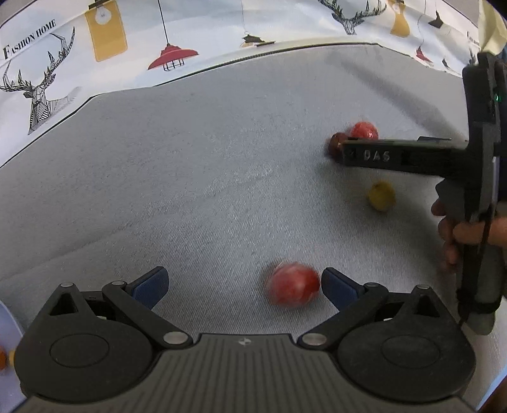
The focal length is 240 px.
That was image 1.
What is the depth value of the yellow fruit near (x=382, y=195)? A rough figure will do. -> 172 mm
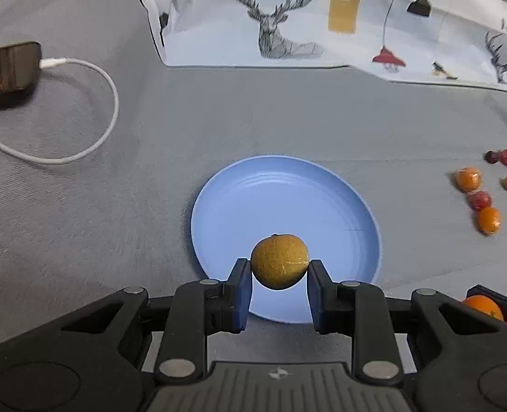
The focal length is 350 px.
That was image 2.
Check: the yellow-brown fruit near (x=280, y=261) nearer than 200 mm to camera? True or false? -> true
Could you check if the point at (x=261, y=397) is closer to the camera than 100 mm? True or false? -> true
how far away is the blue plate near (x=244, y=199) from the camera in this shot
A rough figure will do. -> 371 mm
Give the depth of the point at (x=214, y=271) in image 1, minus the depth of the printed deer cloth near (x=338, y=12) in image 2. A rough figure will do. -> -434 mm
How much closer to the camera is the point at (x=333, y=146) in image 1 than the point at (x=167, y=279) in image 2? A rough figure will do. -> 90 mm
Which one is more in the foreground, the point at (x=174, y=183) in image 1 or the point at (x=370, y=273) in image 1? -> the point at (x=370, y=273) in image 1
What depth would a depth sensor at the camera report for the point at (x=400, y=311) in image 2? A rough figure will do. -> 91 mm
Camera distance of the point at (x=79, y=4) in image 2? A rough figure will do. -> 299 mm
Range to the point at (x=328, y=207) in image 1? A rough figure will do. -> 180 mm
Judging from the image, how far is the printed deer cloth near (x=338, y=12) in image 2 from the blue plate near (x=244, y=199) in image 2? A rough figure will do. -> 464 mm
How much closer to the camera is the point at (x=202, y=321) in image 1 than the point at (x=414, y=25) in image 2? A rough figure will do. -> 457 mm
